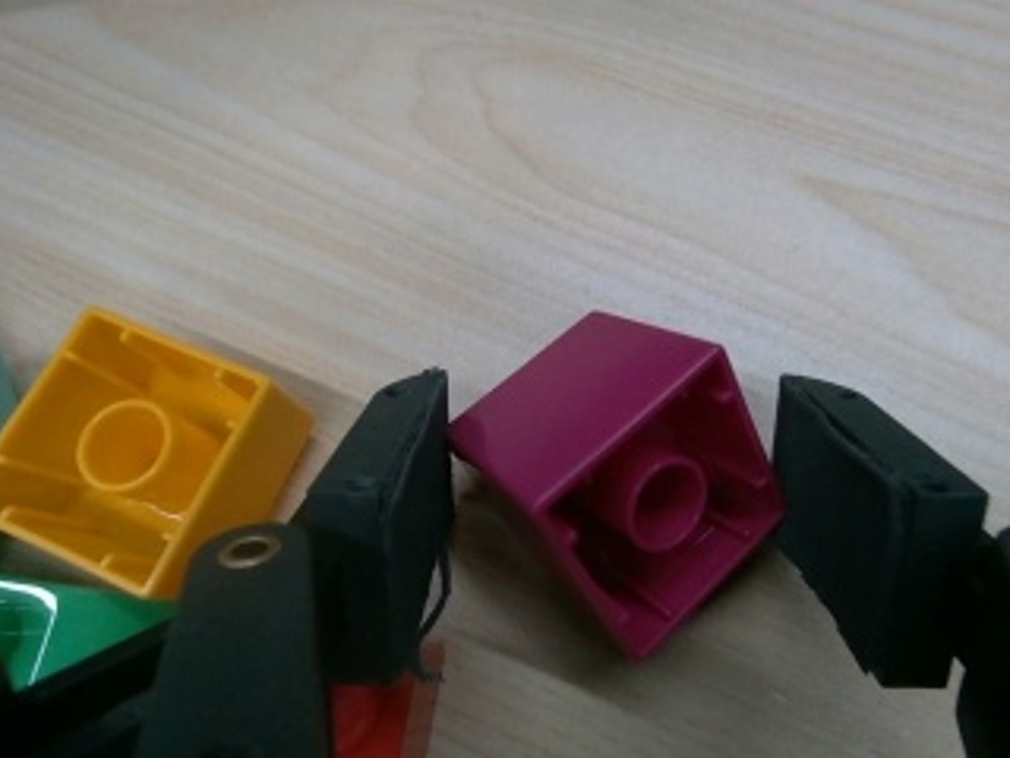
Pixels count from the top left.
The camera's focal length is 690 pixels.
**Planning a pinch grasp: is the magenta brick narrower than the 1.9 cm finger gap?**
no

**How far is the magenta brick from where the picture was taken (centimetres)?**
8.4 cm

